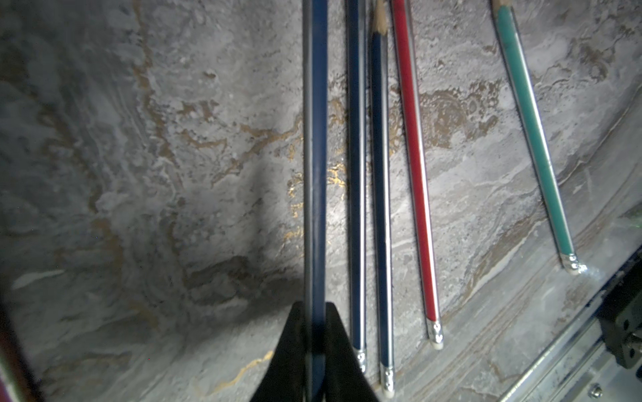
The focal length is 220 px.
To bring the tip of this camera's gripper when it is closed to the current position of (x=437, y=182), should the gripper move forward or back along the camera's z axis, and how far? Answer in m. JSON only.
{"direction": "forward", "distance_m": 0.021}

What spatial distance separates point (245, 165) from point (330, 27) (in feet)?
0.20

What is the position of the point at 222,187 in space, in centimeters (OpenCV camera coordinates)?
(-3.7, -0.1, 8.9)

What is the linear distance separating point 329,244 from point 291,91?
0.213ft

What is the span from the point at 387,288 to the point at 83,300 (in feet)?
0.41

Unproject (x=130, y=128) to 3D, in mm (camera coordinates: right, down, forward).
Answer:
(-64, -20, 78)

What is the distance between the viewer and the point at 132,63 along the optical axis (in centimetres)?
7.5

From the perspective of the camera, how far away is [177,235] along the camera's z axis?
8.7 centimetres

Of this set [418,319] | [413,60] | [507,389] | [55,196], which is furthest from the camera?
[507,389]

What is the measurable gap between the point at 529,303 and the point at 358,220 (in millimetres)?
150

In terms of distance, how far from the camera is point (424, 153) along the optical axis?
0.10 m

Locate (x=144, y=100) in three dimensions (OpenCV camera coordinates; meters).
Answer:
(-0.059, -0.029, 0.077)

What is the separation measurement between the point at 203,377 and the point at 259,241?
0.206ft

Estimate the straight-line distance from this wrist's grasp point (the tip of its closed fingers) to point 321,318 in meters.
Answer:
0.02

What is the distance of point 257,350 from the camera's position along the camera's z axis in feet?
0.34

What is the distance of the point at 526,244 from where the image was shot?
14.3 centimetres

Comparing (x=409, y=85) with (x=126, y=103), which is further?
(x=409, y=85)

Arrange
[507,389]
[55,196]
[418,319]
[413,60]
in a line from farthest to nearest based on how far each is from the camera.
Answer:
[507,389] > [418,319] > [413,60] > [55,196]

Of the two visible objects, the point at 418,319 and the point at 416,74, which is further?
the point at 418,319

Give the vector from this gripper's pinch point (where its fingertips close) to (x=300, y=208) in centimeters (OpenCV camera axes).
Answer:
(-0.7, -4.3, 0.4)

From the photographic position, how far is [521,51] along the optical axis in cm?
10.9

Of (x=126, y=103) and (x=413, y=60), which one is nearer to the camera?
(x=126, y=103)

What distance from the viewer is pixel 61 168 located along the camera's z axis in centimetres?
7.4

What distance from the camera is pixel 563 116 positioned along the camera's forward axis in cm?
13.3

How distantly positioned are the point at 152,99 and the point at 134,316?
7.7 centimetres

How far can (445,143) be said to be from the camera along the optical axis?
11.4 centimetres

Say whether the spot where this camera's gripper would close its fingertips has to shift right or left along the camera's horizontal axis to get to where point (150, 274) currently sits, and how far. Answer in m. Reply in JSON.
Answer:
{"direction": "left", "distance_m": 0.064}
